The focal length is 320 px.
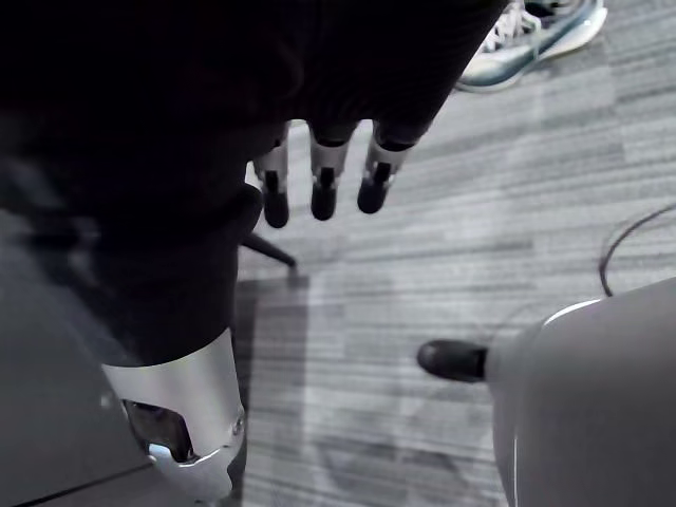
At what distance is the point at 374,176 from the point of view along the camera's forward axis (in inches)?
5.00

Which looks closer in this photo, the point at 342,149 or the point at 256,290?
the point at 342,149

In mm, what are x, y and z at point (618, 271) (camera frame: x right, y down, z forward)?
(443, 10, 483)

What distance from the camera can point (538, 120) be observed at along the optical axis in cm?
55.9

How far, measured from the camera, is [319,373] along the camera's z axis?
2.138 feet

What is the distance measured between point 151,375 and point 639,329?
0.21m

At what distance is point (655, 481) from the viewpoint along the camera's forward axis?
0.13 metres

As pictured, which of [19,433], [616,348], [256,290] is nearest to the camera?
[616,348]

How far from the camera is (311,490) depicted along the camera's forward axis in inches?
24.32

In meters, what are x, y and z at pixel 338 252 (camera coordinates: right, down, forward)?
(0.018, -0.027, 0.679)

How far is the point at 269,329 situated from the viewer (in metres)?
0.72

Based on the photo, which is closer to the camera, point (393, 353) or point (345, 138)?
point (345, 138)

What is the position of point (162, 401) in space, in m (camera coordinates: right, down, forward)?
(-0.039, 0.031, 0.072)

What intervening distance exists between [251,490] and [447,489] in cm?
40.4

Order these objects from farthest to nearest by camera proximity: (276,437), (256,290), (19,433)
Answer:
(256,290) > (276,437) > (19,433)

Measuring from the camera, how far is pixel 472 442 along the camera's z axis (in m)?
0.52

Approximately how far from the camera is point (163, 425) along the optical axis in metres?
0.07

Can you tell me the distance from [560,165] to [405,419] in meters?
0.52

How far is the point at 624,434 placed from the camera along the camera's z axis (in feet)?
0.47

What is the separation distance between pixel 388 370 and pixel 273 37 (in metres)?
0.61

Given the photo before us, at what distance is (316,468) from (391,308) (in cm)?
34.8

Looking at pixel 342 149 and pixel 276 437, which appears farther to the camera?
pixel 276 437

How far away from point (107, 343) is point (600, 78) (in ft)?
2.50
